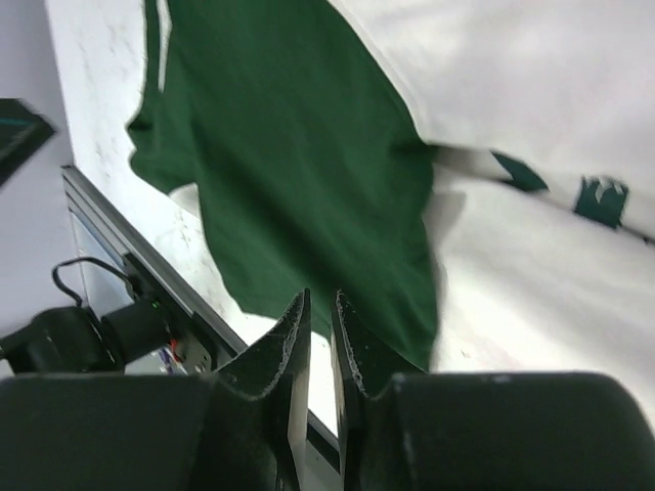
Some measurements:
Question: depth of pixel (629,93)
In cm, please. Just the number.
Answer: 12.9

Question: Less than 42 cm from the camera: is that where pixel (340,136) is?
Answer: Yes.

Question: Identify whichever of pixel (298,318) and pixel (100,322) lies farther from the camera.
Answer: pixel (100,322)

